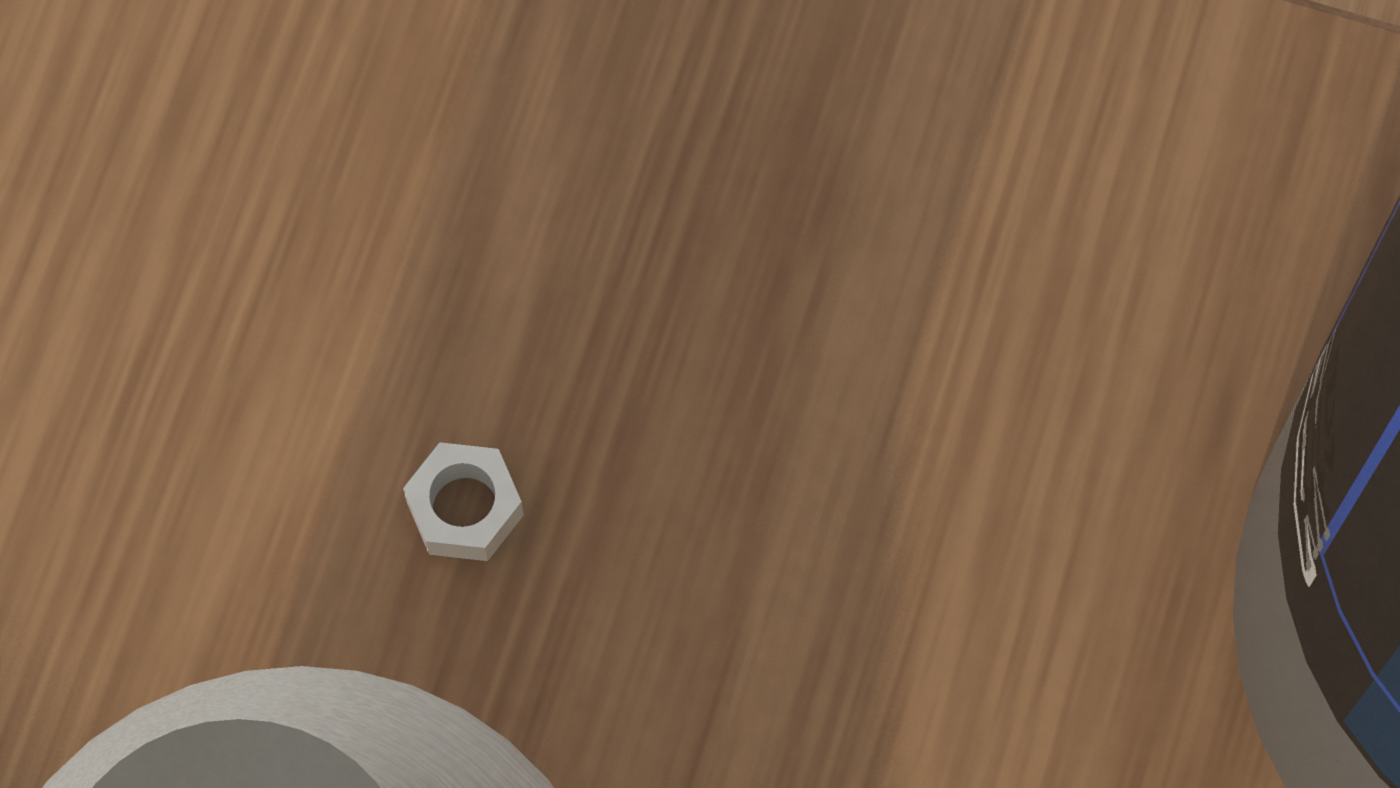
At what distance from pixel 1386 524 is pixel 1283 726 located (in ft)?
0.268

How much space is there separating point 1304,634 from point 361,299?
0.132 metres

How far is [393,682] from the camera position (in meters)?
0.370

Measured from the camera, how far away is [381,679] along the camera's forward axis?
1.215 ft

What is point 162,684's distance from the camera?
1.591 ft

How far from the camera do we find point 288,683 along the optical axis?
0.366 meters

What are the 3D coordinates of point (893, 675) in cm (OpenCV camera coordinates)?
(2.4, 3.5, 48.5)

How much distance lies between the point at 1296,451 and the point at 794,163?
3.67 inches

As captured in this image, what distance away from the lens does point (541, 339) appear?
498 mm

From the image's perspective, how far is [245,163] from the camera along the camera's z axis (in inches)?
19.89

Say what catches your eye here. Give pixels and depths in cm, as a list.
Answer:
- nut [458, 467]: 48.8 cm

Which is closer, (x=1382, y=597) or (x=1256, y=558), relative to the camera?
(x=1382, y=597)

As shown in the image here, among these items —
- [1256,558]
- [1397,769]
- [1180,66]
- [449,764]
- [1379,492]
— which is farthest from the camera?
[1180,66]

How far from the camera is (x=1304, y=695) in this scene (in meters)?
0.453

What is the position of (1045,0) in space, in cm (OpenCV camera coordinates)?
(4.5, -5.2, 51.2)

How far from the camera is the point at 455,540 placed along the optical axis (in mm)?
483

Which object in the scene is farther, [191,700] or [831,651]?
[831,651]

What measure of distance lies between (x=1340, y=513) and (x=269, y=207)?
15.8 centimetres
